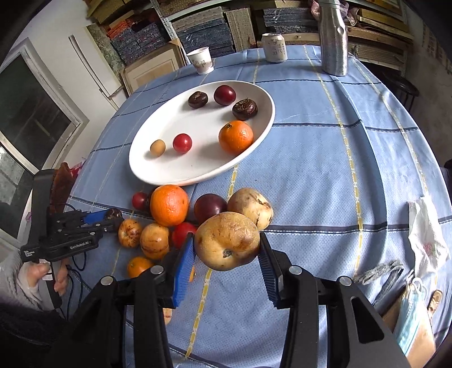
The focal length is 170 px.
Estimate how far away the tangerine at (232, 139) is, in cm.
21.4
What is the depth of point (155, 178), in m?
0.232
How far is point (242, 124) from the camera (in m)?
0.202
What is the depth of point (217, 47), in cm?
98.8
